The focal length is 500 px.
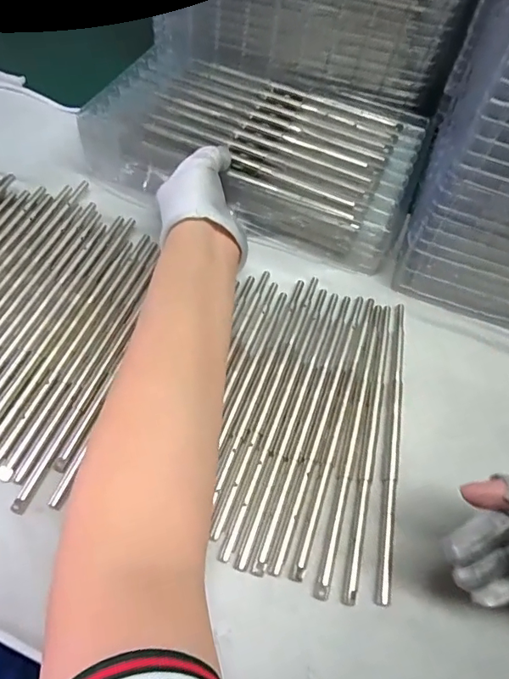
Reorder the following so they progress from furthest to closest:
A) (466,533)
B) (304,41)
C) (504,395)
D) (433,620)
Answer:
1. (304,41)
2. (504,395)
3. (433,620)
4. (466,533)

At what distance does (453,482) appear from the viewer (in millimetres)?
333

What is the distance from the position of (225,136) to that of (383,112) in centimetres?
16.3

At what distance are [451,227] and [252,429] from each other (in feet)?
0.636

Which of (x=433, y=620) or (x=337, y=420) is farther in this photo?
(x=337, y=420)

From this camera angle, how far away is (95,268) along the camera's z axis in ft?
1.309

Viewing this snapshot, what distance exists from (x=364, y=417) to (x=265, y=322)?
104 millimetres

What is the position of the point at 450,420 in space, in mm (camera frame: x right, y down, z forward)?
(141, 58, 356)

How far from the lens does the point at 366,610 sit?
28.8cm

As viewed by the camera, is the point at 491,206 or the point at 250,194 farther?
the point at 250,194

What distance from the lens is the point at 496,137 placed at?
0.919 ft

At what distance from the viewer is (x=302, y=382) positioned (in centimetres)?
36.0

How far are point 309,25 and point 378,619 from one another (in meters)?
0.468

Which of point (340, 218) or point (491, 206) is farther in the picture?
point (340, 218)

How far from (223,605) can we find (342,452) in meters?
0.119

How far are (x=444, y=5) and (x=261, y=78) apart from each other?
0.167 meters

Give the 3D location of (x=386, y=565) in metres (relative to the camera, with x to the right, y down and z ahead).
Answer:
(0.079, 0.136, 0.299)

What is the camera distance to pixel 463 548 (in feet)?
0.791

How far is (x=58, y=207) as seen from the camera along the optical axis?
429 millimetres

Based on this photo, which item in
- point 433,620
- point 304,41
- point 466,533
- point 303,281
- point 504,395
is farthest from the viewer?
point 304,41

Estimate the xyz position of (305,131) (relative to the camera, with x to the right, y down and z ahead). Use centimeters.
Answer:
(4.6, -18.7, 44.8)

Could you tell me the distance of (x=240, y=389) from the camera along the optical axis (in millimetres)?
354

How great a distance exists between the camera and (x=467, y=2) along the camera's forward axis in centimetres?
40.6
